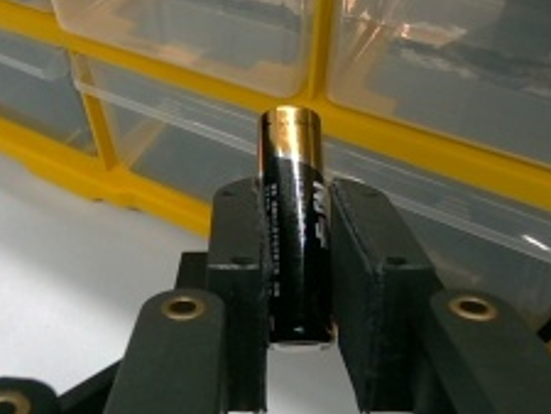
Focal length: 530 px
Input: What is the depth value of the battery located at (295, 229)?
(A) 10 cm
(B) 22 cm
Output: (A) 10 cm
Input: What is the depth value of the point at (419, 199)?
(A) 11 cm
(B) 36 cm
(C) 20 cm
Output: (C) 20 cm
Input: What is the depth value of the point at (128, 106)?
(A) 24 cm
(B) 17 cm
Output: (A) 24 cm
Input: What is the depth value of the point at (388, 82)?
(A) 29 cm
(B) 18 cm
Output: (B) 18 cm
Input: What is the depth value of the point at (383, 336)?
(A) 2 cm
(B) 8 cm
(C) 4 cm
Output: (B) 8 cm
